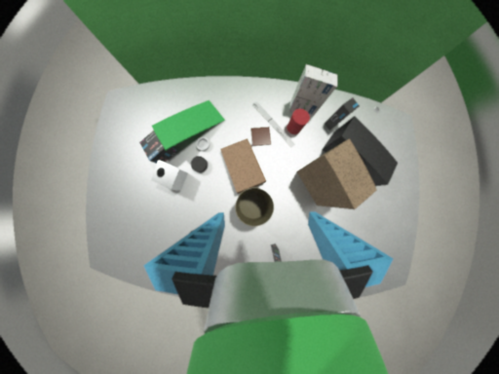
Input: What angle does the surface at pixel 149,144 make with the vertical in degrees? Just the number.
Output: 90
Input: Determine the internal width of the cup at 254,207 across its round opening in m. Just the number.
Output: 0.079
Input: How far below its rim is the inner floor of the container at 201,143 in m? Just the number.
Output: 0.012
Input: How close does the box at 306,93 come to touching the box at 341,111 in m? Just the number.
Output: 0.039
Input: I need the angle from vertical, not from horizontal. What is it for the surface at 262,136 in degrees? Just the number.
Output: 90
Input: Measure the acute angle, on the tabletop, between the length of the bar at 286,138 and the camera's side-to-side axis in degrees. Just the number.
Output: 51
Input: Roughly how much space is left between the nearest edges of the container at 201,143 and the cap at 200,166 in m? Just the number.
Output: 0.018
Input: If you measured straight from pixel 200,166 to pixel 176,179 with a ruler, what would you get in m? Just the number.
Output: 0.075
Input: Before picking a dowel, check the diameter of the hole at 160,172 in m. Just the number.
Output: 0.028
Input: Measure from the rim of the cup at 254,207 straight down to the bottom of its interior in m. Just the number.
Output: 0.115
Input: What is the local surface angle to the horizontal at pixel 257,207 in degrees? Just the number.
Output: 0
